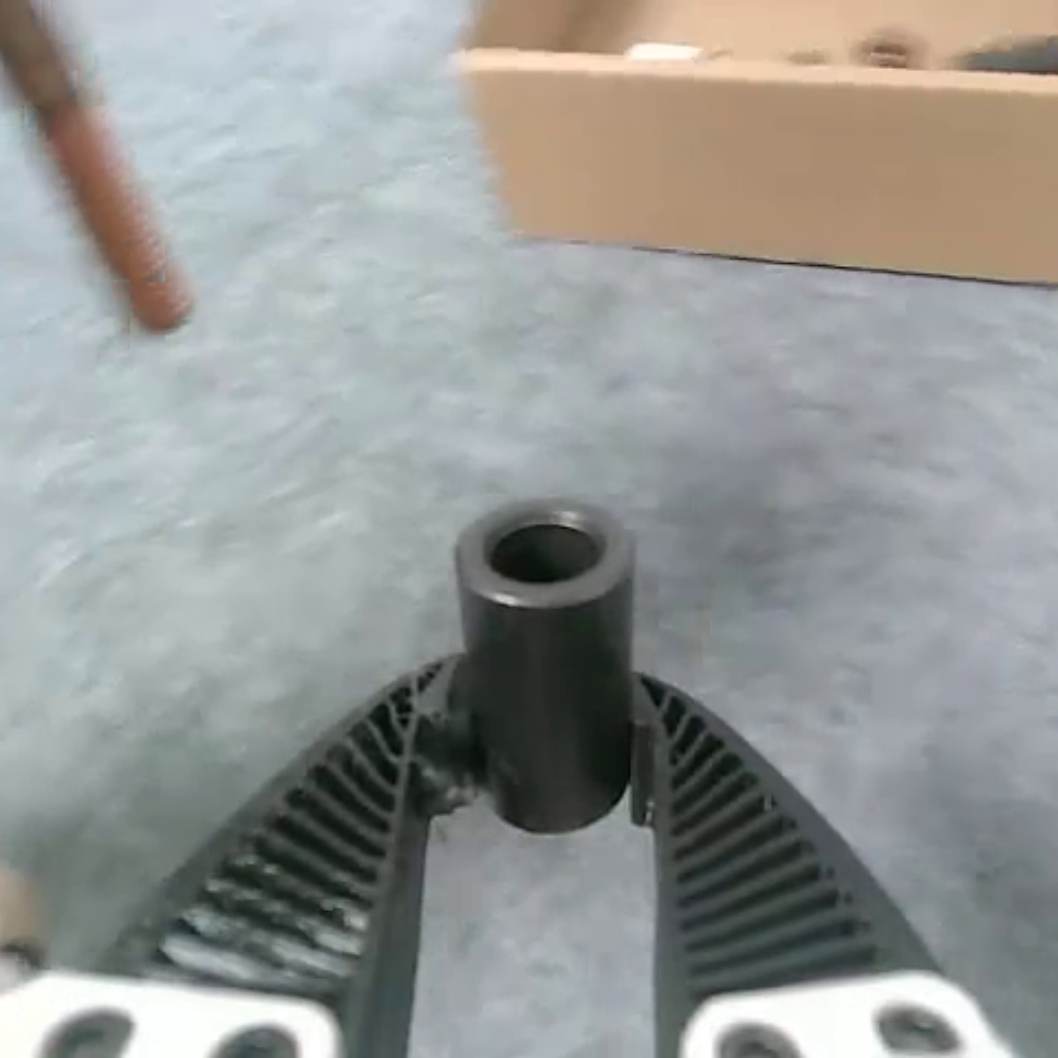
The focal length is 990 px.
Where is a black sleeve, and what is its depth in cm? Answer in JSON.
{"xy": [547, 640], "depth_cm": 11.0}
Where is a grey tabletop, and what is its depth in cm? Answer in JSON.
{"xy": [986, 554], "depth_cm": 26.1}
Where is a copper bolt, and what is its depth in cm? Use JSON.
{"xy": [93, 179], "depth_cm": 13.5}
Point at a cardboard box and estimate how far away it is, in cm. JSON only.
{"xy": [810, 155], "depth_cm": 29.2}
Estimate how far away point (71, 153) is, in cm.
13.1
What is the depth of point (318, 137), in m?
0.385
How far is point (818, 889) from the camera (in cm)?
9.2
